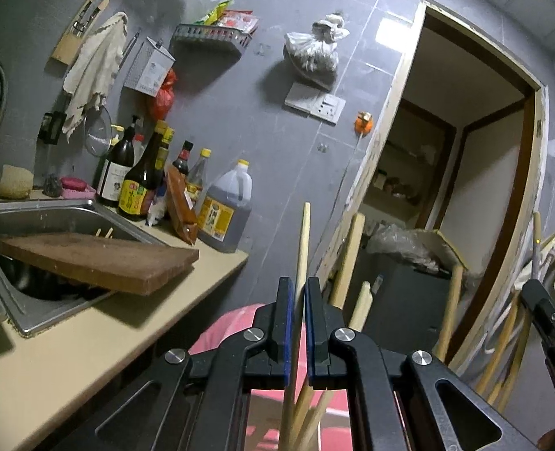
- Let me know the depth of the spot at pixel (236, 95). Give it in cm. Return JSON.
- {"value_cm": 72.2}
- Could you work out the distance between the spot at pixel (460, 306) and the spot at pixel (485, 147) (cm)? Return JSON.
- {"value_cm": 109.3}
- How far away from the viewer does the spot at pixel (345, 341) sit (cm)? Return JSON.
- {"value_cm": 7.4}
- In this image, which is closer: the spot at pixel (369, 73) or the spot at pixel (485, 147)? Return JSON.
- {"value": "spot at pixel (369, 73)"}
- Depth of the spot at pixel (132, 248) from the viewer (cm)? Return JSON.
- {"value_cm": 39.3}
